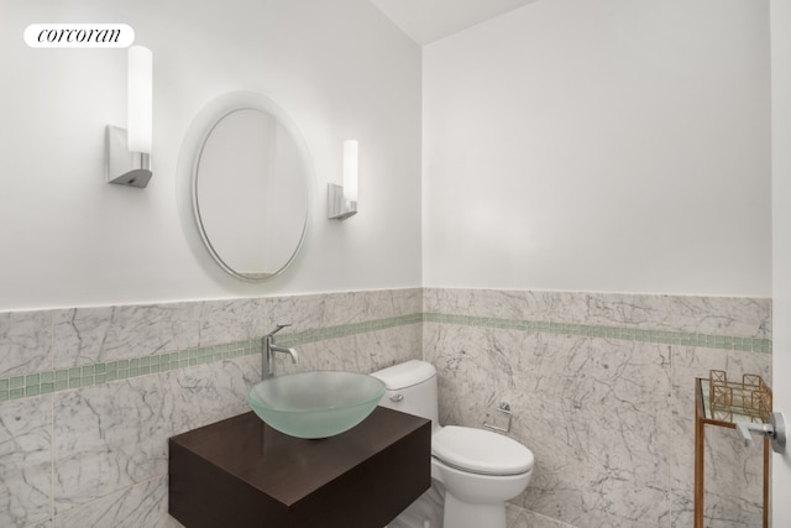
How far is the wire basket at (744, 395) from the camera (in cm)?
135.6
